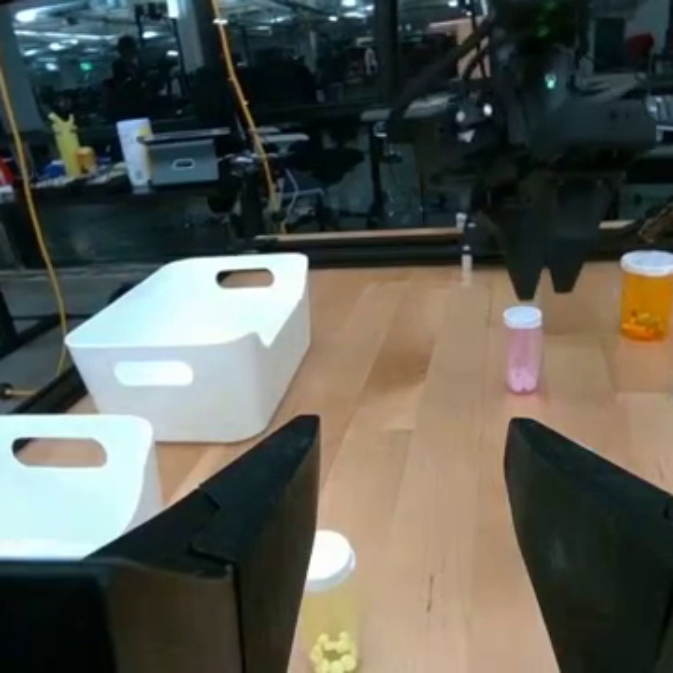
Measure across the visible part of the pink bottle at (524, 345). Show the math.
Real size ≈ 6.5 cm
Opposite edges: (522, 305), (527, 391)
Apparent size = sqrt((527 - 522)^2 + (391 - 305)^2) = 86 px
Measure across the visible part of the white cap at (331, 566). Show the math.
Real size ≈ 2.2 cm
Opposite edges: (327, 589), (338, 534)
Apparent size = sqrt((338 - 327)^2 + (589 - 534)^2) = 56 px
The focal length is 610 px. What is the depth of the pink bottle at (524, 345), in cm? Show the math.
Depth = focal length * real size / apparent size = 610 * 6.5 / 86 = 46.1 cm
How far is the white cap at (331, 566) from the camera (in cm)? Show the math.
Depth = focal length * real size / apparent size = 610 * 2.2 / 56 = 24.0 cm
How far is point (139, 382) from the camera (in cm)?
41.6
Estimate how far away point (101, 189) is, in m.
2.048
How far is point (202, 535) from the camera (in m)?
0.064
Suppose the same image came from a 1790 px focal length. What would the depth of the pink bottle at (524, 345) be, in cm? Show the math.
Depth = focal length * real size / apparent size = 1790 * 6.5 / 86 = 135.3 cm
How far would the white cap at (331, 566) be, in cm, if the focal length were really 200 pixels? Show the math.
Depth = focal length * real size / apparent size = 200 * 2.2 / 56 = 7.9 cm
